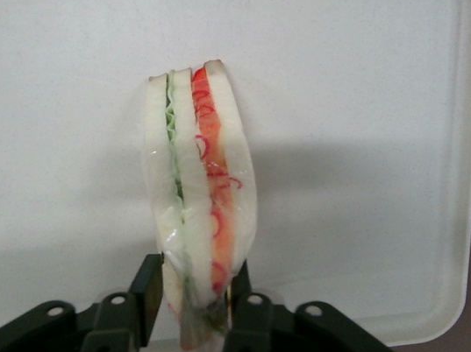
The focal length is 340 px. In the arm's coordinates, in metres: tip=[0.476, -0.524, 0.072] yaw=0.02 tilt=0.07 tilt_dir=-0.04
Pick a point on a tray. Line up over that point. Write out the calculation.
Tray: at (360, 81)
Spot straight below the gripper: (197, 272)
Error right in the picture: about 0.108 m
Error up in the picture: about 0.094 m
Picture right, in the arm's axes = (cos(yaw), sin(yaw)) = (cos(0.02), sin(0.02)) = (1.000, 0.020)
Picture up, in the arm's axes = (-sin(yaw), cos(yaw)) = (-0.020, 1.000)
Move = error right * picture right + error up * picture up = 0.108 * (1.000, 0.020) + 0.094 * (-0.020, 1.000) = (0.106, 0.096) m
Target = tip + move = (0.476, -0.524) + (0.106, 0.096) = (0.582, -0.428) m
Length of the move = sqrt(0.106^2 + 0.096^2) = 0.143 m
Lined up already (within 0.02 m)? 0.143 >= 0.02, so no
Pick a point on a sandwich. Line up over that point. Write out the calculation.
Sandwich: at (199, 203)
Spot straight below the gripper: (197, 272)
Error right in the picture: about 0.002 m
Error up in the picture: about 0.039 m
Picture right, in the arm's axes = (cos(yaw), sin(yaw)) = (cos(0.02), sin(0.02)) = (1.000, 0.020)
Picture up, in the arm's axes = (-sin(yaw), cos(yaw)) = (-0.020, 1.000)
Move = error right * picture right + error up * picture up = 0.002 * (1.000, 0.020) + 0.039 * (-0.020, 1.000) = (0.001, 0.039) m
Target = tip + move = (0.476, -0.524) + (0.001, 0.039) = (0.477, -0.485) m
Length of the move = sqrt(0.001^2 + 0.039^2) = 0.039 m
Lined up already (within 0.02 m)? 0.039 >= 0.02, so no
